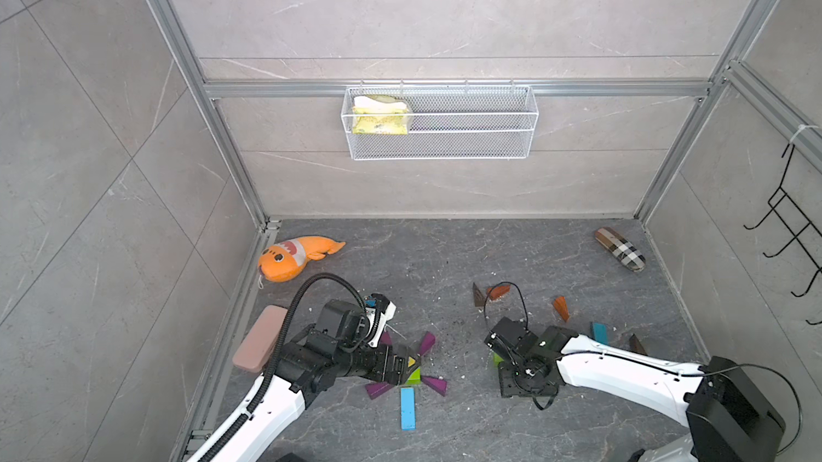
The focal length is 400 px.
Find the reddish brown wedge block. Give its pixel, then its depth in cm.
(497, 290), 105.6 cm
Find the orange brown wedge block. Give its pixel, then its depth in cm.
(559, 302), 101.3 cm
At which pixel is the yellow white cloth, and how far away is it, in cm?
(378, 114), 88.5 cm
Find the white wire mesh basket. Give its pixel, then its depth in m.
(504, 127), 0.901 m
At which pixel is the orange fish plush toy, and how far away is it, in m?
(279, 263), 1.017 m
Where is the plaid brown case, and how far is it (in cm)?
(625, 252), 110.6 cm
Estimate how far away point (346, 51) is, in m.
0.884
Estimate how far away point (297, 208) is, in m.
1.243
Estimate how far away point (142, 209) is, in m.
0.762
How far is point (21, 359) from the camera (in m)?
0.547
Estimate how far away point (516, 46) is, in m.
0.873
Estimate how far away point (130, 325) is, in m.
0.736
